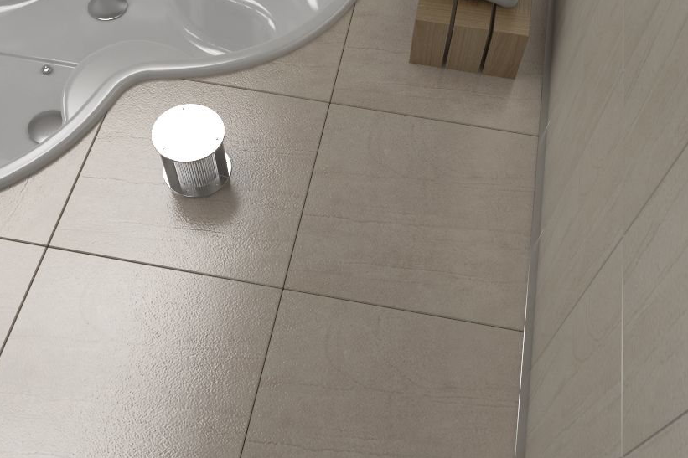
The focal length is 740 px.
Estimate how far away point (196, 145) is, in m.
1.52
